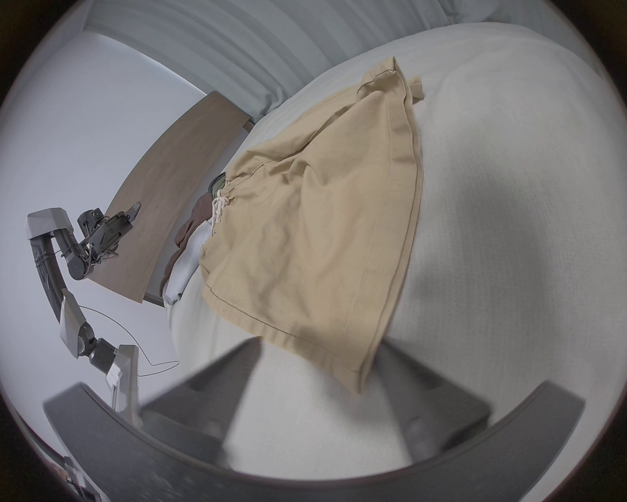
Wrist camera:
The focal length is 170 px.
depth check: the spot at x=442, y=186 beyond the spot at x=361, y=105? Yes or no?
No.
Tell me how far into the scene the spot at x=394, y=296 sits, measured from the camera.
About 8.6 cm.
What depth does the camera see the spot at x=220, y=205 at?
About 37.2 cm.
Give me the depth of the spot at x=263, y=373.
About 12.2 cm.
Tell me how far it is between the spot at x=409, y=173 and the spot at x=220, y=205.
About 39.9 cm.
